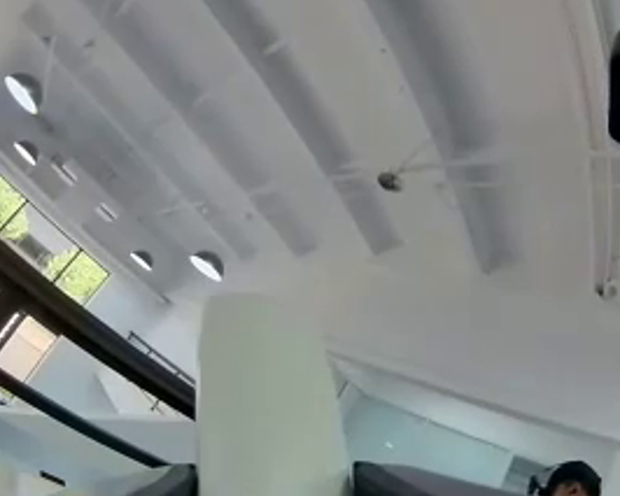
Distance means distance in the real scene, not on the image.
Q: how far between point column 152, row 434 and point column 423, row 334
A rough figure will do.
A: About 2.9 metres apart.
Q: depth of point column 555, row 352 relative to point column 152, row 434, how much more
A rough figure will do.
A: by 0.7 metres
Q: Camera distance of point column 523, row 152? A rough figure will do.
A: Depth: 2.7 metres.
